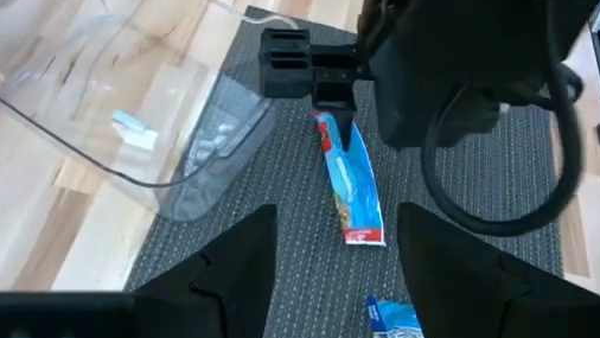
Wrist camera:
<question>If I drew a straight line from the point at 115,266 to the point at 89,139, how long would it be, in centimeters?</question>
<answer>Just about 12.0 cm.</answer>
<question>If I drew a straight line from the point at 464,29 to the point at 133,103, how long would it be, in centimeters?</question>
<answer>Just about 32.0 cm.</answer>
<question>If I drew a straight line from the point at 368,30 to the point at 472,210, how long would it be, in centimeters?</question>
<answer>Just about 21.8 cm.</answer>
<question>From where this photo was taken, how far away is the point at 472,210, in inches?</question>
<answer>14.2 in.</answer>
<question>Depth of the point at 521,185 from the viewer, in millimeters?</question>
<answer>Estimated at 380 mm.</answer>
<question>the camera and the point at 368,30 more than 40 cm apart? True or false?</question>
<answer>false</answer>
